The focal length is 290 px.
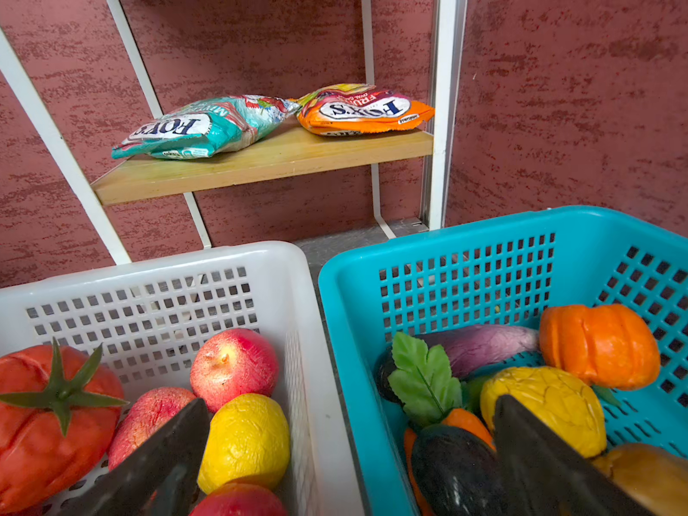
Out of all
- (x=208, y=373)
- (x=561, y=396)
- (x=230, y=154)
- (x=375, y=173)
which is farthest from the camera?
(x=375, y=173)

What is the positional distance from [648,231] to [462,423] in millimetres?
200

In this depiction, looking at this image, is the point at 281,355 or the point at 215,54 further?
the point at 215,54

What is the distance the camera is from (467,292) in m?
0.254

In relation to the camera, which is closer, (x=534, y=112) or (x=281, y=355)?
(x=281, y=355)

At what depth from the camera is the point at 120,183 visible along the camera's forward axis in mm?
223

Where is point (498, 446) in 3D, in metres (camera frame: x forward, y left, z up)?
(0.096, -0.051, -0.058)

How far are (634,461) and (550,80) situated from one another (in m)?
0.298

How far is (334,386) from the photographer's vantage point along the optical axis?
13.5 cm

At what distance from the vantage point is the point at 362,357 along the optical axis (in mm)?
151

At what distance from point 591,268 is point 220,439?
313 mm

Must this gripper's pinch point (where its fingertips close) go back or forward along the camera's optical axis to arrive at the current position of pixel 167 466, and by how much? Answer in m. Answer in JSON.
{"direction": "back", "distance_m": 0.018}

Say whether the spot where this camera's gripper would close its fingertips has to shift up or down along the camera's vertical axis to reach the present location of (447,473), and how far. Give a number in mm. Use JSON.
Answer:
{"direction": "down", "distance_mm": 46}

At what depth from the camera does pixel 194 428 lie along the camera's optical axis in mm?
90

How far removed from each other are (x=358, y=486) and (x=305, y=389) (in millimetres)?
43

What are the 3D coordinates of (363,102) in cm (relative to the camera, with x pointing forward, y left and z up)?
(30.5, -2.1, 15.5)

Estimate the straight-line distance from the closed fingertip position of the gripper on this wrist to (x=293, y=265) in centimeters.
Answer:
13.5

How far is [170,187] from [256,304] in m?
0.111

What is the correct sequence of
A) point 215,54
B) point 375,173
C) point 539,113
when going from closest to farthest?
point 539,113 → point 215,54 → point 375,173

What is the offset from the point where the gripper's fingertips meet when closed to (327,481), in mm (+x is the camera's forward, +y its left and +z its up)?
(11, 6, -27)

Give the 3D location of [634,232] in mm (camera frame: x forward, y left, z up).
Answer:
(226, -229, 19)

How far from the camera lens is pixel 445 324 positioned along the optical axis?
261 mm

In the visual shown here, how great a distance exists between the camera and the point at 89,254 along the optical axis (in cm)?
43.2

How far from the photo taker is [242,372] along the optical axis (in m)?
0.208

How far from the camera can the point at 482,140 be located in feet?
1.288

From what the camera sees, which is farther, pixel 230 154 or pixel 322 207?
pixel 322 207

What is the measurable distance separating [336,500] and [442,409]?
4.82 inches
